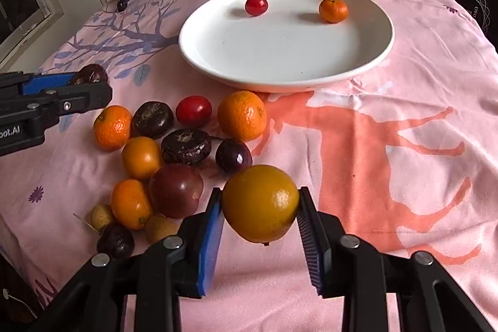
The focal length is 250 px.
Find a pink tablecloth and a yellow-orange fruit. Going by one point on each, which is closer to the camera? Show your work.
Pink tablecloth: pixel (408, 150), depth ~ 18.1 cm
Yellow-orange fruit: pixel (260, 202), depth ~ 10.2 cm
Comparison: 10.2 < 18.1
Closer: yellow-orange fruit
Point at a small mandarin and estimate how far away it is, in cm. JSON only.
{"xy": [333, 10], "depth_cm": 28.4}
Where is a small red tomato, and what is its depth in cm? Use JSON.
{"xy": [256, 5], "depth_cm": 31.8}
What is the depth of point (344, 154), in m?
0.190
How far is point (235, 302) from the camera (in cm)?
12.8
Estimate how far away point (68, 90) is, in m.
0.119
